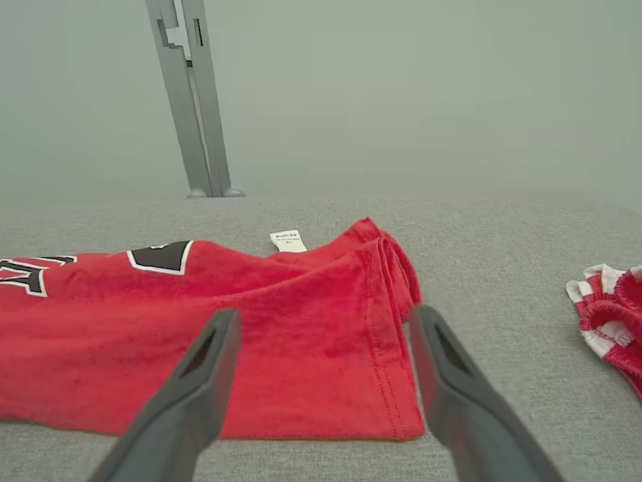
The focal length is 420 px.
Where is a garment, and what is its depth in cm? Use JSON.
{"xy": [37, 338], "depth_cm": 23.9}
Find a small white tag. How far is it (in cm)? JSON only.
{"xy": [288, 239], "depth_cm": 37.1}
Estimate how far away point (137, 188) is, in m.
0.757
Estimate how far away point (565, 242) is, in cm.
36.8
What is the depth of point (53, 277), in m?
0.259
